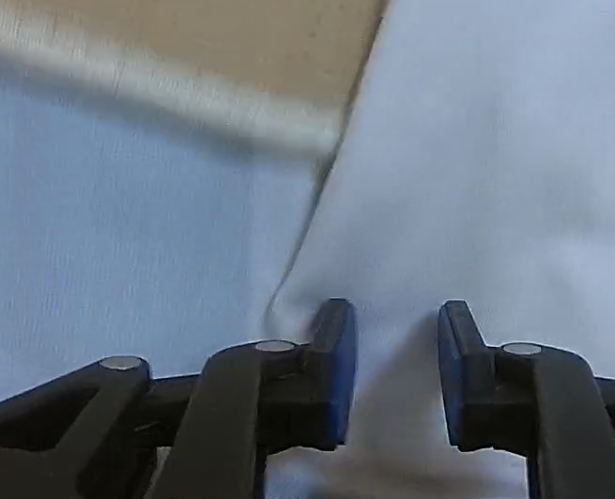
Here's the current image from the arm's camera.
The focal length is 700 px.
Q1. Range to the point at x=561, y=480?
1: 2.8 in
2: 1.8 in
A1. 1: 2.8 in

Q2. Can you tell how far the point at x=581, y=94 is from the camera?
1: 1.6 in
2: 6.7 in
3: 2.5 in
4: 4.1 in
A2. 2: 6.7 in

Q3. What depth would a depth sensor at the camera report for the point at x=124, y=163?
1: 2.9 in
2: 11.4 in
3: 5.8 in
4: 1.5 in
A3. 3: 5.8 in

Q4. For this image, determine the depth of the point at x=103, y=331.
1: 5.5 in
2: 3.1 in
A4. 1: 5.5 in

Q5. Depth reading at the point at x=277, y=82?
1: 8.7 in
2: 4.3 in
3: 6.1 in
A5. 3: 6.1 in

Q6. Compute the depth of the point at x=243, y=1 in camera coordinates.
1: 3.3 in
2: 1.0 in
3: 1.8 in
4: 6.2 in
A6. 4: 6.2 in

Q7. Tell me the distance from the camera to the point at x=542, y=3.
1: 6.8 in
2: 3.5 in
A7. 1: 6.8 in

